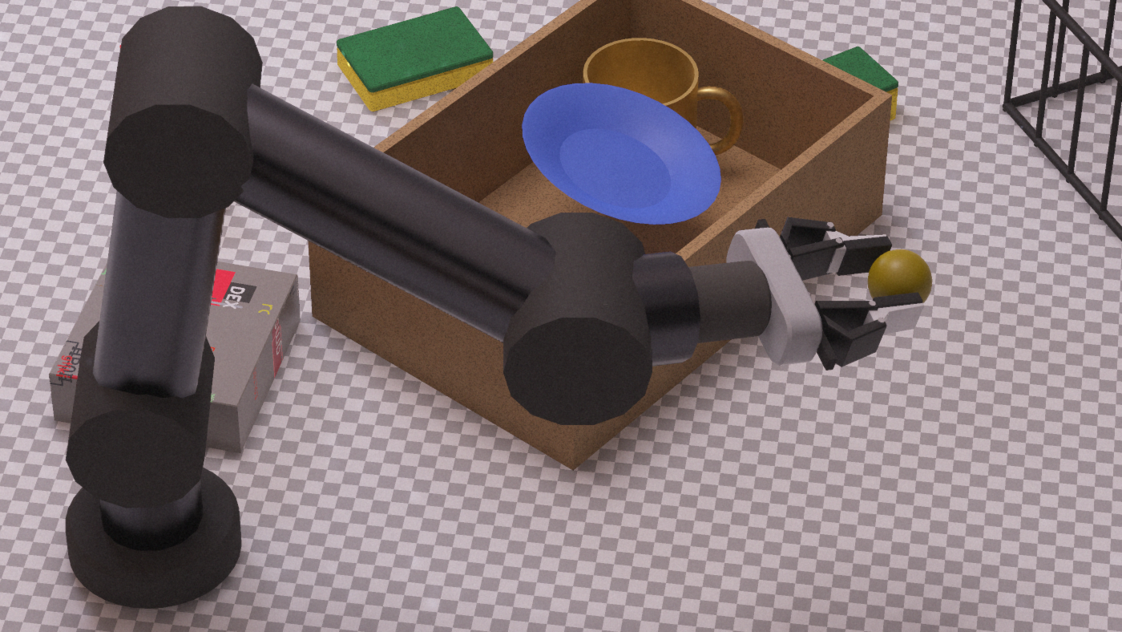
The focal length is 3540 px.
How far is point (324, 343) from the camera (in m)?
2.683
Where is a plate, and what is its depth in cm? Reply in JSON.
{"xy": [621, 153], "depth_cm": 270.5}
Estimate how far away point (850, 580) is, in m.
2.500
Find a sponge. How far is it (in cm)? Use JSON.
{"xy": [413, 58], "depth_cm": 290.4}
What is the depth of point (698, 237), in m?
2.592
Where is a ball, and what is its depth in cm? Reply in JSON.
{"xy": [899, 275], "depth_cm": 233.2}
